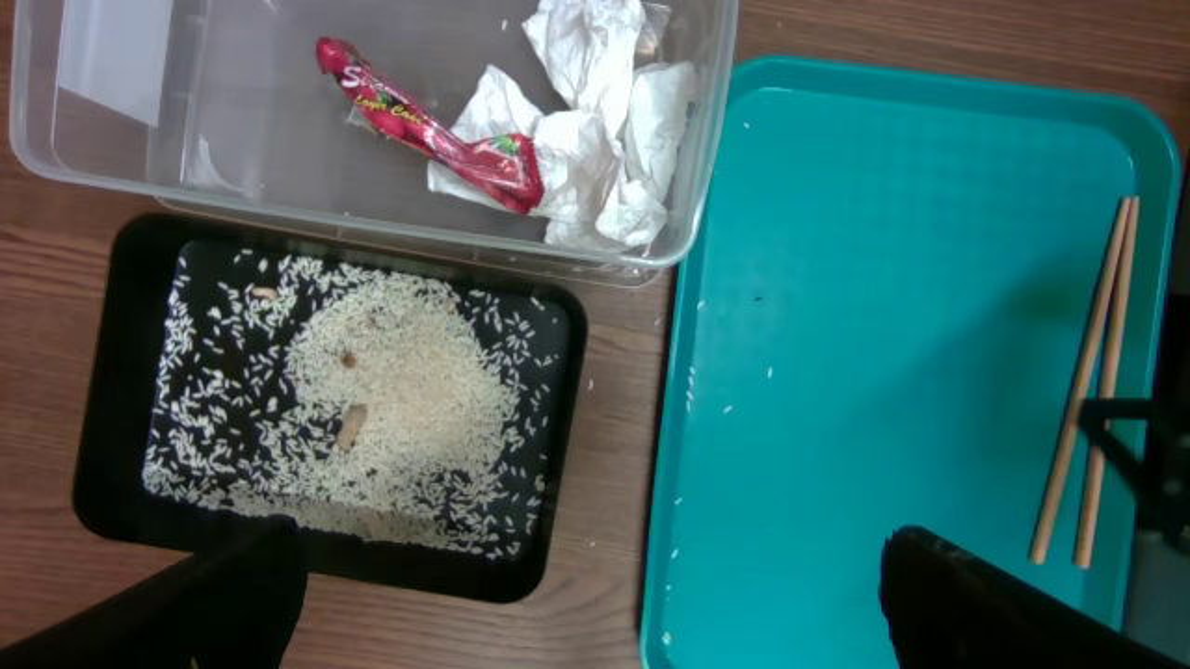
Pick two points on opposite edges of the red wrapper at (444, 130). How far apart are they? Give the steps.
Physical size ≈ 13.4 cm
Edges: (319, 57), (544, 188)
Size in the image = √((544 − 319)² + (188 − 57)²) = 260 px
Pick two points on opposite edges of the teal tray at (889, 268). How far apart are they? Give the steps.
Physical size ≈ 25.9 cm
Edges: (671, 356), (1062, 404)
Size in the image = √((1062 − 671)² + (404 − 356)²) = 394 px
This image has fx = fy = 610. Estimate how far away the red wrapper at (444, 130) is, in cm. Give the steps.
Depth = focal length × physical size / size in the image = 610 × 13.4 / 260 = 31.4 cm
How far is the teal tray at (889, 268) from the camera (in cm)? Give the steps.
Depth = focal length × physical size / size in the image = 610 × 25.9 / 394 = 40.1 cm
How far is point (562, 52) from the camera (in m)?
0.347
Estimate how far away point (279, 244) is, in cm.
37.3
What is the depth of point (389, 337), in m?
0.375
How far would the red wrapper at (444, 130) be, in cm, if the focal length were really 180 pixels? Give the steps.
Depth = focal length × physical size / size in the image = 180 × 13.4 / 260 = 9.3 cm
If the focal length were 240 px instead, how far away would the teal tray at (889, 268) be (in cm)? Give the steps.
Depth = focal length × physical size / size in the image = 240 × 25.9 / 394 = 15.8 cm
